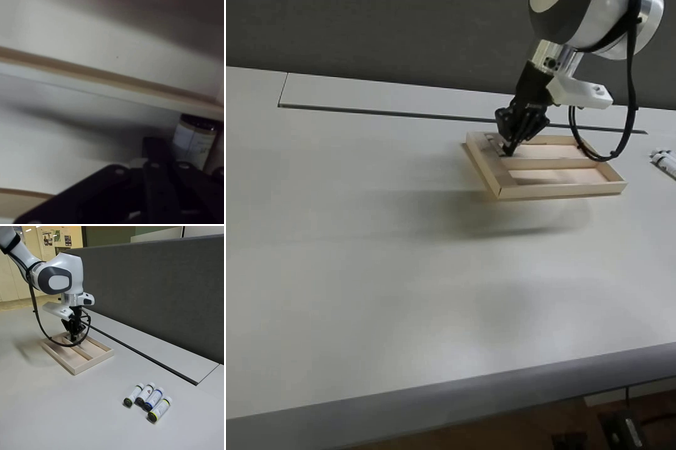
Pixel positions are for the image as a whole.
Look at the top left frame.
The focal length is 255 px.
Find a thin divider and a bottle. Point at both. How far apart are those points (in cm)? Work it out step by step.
Thin divider: pixel (80, 76), depth ~ 14.8 cm
Bottle: pixel (193, 143), depth ~ 15.8 cm
Offset in the image plane ~ 7.9 cm
Depth offset = 15.8 - 14.8 = 1.0 cm
Straight-line distance = sqrt(offset in the image plane**2 + depth offset**2) = sqrt(7.9**2 + 1.0**2) = 8.0 cm
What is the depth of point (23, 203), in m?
0.17
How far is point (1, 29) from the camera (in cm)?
14.2
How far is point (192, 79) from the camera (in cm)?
16.8
